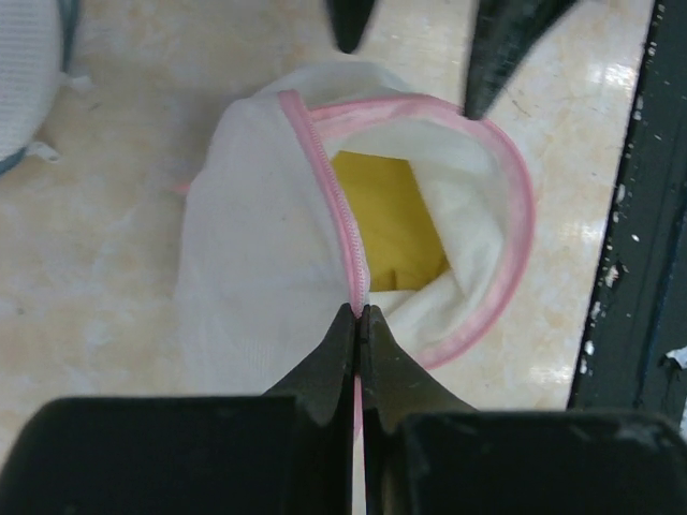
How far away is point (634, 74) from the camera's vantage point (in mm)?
331

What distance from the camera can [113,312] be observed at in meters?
0.293

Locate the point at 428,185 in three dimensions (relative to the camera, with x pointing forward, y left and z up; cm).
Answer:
(23.8, -4.4, 3.7)

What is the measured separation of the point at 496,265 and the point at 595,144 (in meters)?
0.161

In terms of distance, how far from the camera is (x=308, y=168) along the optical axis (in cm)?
14.3

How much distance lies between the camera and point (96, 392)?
0.301 meters

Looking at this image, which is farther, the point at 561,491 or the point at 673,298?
the point at 673,298

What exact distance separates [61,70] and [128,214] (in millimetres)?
83

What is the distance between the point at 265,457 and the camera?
3.1cm

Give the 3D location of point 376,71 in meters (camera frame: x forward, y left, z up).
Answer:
(0.288, -0.021, 0.116)

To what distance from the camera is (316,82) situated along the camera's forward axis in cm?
28.0

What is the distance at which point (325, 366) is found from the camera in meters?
0.094

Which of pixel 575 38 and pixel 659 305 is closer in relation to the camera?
pixel 575 38

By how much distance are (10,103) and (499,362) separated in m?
0.350

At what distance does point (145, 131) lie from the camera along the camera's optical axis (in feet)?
0.907

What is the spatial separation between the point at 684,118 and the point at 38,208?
1.485 ft

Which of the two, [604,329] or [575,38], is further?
[604,329]
